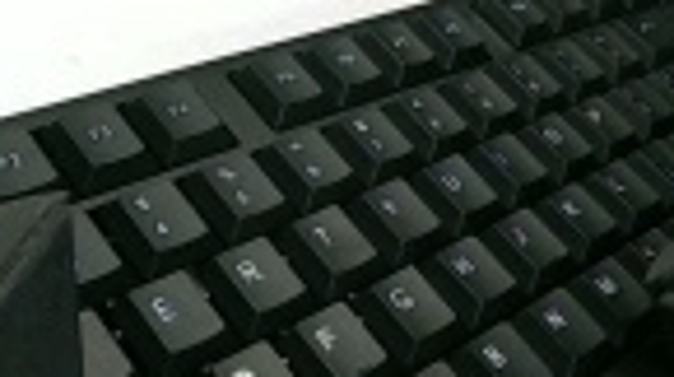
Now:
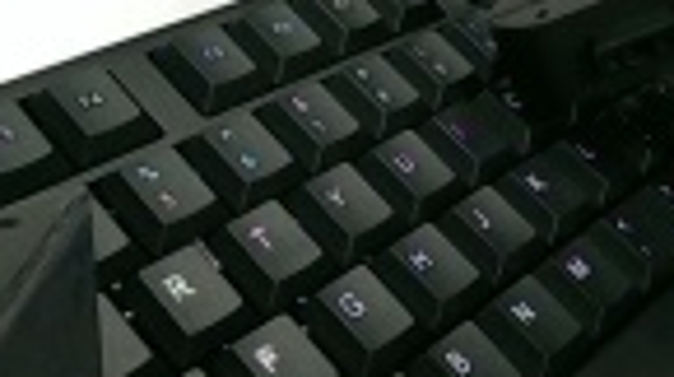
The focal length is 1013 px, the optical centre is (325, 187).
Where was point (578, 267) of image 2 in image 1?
[606, 284]
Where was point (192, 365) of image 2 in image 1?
[260, 337]
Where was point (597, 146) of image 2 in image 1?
[626, 182]
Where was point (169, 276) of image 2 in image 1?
[242, 262]
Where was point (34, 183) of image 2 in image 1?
[129, 176]
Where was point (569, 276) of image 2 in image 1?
[597, 291]
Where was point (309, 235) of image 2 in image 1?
[365, 236]
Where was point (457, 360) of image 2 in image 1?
[494, 355]
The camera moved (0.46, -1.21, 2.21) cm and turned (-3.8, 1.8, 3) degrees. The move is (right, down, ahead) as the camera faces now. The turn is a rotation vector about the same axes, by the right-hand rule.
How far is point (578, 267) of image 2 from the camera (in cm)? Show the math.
In image 1: (606, 284)
Lens distortion: small
Without the rotation = (606, 284) rotated by (3.8, -1.8, -3) degrees = (574, 202)
Disparity in y = 202 - 267 = -65 px
Pixels from centre = 202 - 187 = 15 px
Depth = (focal length * move down - pixels from centre * move ahead) / disparity = (1013 * (-1.21) - 15 * 2.21) / (-65) = (-1225.73 - 33.15) / (-65) = -1258.88 / (-65) = 19.4 cm
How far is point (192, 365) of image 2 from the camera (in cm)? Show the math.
In image 1: (260, 337)
Lens distortion: small
Without the rotation = (260, 337) rotated by (3.8, -1.8, -3) degrees = (235, 273)
Disparity in y = 273 - 365 = -92 px
Pixels from centre = 273 - 187 = 86 px
Depth = (focal length * move down - pixels from centre * move ahead) / disparity = (1013 * (-1.21) - 86 * 2.21) / (-92) = (-1225.73 - 190.06) / (-92) = -1415.79 / (-92) = 15.4 cm
